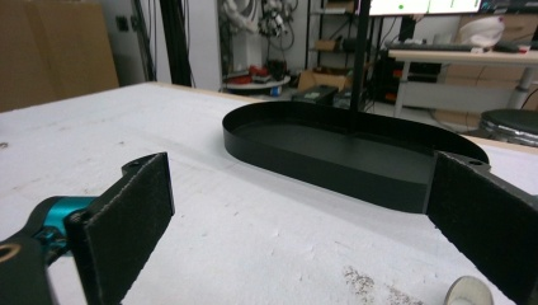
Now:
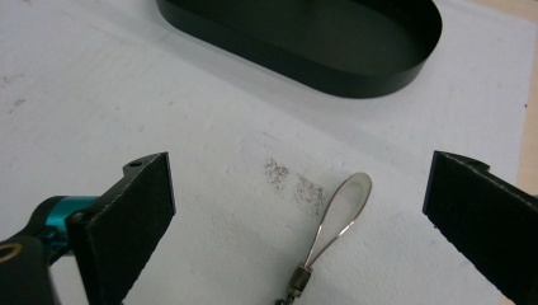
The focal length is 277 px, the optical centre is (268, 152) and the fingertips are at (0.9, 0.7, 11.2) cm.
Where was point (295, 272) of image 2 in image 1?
out of view
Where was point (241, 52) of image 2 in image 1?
[301, 177]
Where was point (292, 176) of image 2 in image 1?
[379, 286]
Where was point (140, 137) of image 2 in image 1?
[203, 242]
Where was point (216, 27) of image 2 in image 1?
[279, 153]
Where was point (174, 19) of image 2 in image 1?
[238, 152]
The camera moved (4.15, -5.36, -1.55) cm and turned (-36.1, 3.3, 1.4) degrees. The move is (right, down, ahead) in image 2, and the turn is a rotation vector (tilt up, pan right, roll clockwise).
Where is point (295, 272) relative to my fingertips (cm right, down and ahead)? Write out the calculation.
Same point in image 1: out of view, so can't triangulate
Depth by eye ~ 16.4 cm
Right of the camera = (x - centre x) * depth / focal length = (295 - 268) * 16.4 / 277 = 1.6 cm
Down from the camera = (y - centre y) * depth / focal length = (272 - 152) * 16.4 / 277 = 7.1 cm
Offset = (right, down, depth) - fingertips = (1.6, 7.1, 16.4) - (0.9, 0.7, 11.2) = (0.7, 6.4, 5.2) cm
Between the fingers? no
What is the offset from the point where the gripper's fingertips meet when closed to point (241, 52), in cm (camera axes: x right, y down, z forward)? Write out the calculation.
Same point in image 1: (301, 177)
Lens distortion: small
Corrected for the turn = (301, 177) rotated by (36.1, -3.3, -1.4) degrees = (287, -14)
Disparity in y = -14 - 52 = -66 px
Pixels from centre = -14 - 152 = -166 px
Depth = (focal length * move down - pixels from centre * move ahead) / disparity = (277 * (-5.36) - (-166) * (-1.55)) / (-66) = (-1484.72 - 257.3) / (-66) = -1742.02 / (-66) = 26.4 cm
Right of the camera = (x - centre x) * depth / focal length = (241 - 268) * 26.4 / 277 = -2.6 cm
Down from the camera = (y - centre y) * depth / focal length = (52 - 152) * 26.4 / 277 = -9.5 cm
Offset = (right, down, depth) - fingertips = (-2.6, -9.5, 26.4) - (0.9, 0.7, 11.2) = (-3.5, -10.2, 15.2) cm
Between the fingers? no
